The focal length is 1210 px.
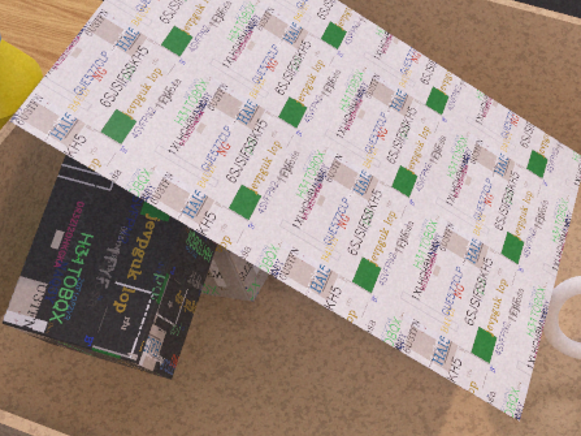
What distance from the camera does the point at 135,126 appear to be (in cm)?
62.3

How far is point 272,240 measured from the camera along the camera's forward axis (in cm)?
62.0

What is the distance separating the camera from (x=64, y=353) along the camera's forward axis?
76.5 centimetres

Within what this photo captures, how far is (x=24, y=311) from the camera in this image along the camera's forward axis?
650 mm

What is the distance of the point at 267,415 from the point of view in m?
0.73

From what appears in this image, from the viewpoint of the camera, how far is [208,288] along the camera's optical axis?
77.1 centimetres

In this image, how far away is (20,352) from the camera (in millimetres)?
767

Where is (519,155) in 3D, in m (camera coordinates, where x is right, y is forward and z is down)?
(0.140, 0.735, -0.038)

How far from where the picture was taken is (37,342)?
0.77 meters

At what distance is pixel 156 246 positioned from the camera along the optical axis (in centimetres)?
64.5

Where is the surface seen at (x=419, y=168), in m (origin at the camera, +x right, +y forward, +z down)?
(0.074, 0.692, -0.028)
